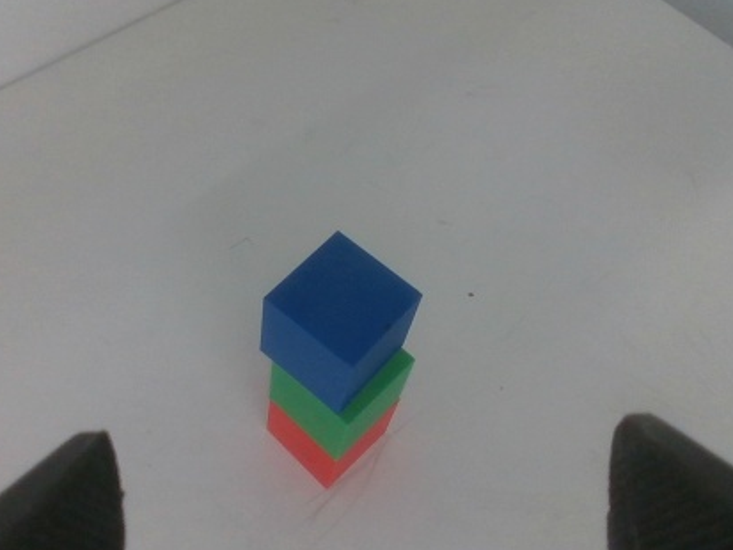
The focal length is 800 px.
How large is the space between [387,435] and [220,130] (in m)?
0.274

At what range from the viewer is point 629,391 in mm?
512

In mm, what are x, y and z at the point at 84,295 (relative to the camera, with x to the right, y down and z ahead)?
(-184, 13, 522)

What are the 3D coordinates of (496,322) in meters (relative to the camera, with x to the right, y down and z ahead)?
(0.086, 0.031, 0.533)

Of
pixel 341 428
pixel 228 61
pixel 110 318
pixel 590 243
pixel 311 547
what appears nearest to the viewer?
pixel 341 428

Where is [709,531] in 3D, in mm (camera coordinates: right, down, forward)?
(38, 29, 90)

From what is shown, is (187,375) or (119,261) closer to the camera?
(187,375)

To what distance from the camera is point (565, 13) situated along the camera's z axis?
71.7 cm

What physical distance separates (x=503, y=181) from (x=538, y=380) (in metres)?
0.164

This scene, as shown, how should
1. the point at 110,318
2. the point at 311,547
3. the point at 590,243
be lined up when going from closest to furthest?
the point at 311,547 → the point at 110,318 → the point at 590,243

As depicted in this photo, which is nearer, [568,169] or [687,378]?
[687,378]

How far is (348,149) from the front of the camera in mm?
610

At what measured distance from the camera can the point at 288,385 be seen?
15.34 inches

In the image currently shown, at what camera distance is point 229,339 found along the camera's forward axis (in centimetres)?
51.1

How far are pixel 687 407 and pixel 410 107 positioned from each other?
0.993 feet

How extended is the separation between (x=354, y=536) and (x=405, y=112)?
0.335 meters

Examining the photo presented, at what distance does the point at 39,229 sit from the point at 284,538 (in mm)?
272

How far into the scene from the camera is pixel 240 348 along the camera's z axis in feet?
1.668

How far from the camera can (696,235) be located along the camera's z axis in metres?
0.586

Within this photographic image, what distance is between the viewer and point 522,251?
56.7 cm

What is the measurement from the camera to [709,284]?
22.14 inches

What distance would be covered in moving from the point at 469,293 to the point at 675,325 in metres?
0.138

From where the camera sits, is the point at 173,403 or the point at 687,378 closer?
the point at 173,403
